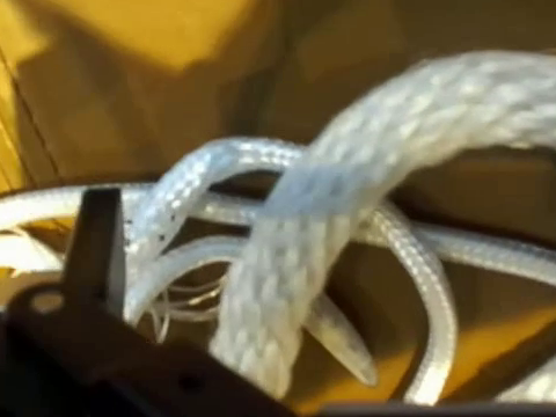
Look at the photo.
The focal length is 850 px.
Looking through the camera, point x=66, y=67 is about 6.7 in away.
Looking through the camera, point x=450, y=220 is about 7.3 in away.
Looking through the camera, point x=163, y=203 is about 7.0 in away.
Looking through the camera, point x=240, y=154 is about 6.9 in away.
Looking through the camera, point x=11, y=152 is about 7.1 in away.
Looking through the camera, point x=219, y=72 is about 6.7 in away.
